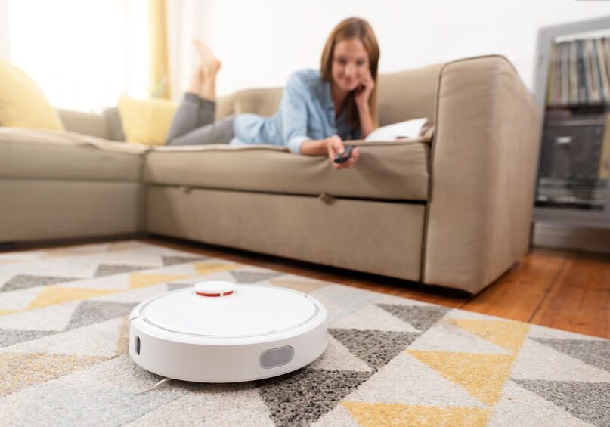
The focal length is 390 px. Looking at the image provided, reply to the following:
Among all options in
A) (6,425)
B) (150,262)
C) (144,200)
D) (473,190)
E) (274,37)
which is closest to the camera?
(6,425)

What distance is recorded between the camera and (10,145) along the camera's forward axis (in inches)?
55.8

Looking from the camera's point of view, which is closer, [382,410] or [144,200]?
[382,410]

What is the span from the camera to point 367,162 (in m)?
1.10

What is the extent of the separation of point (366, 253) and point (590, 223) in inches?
52.0

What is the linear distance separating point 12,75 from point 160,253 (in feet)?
3.65

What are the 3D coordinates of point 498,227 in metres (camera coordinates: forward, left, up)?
(1.06, -0.52, -0.04)

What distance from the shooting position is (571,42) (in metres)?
1.84

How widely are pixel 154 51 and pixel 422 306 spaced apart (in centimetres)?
293

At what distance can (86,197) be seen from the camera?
1628 mm

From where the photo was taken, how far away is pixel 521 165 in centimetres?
126

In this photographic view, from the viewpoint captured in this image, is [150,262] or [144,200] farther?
[144,200]

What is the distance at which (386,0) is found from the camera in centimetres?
216

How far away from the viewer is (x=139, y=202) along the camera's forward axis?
71.9 inches

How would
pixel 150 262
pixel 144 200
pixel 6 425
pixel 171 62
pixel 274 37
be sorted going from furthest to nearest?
pixel 171 62, pixel 274 37, pixel 144 200, pixel 150 262, pixel 6 425

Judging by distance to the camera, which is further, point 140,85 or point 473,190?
point 140,85

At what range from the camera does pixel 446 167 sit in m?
0.98

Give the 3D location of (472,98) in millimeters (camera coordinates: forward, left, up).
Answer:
(947, -408, 279)

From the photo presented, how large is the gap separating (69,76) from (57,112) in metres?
0.75

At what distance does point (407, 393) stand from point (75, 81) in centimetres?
288

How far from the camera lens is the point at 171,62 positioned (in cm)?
318

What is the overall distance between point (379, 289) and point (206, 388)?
0.67m

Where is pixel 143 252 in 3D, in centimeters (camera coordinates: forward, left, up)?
(148, 61, -15)
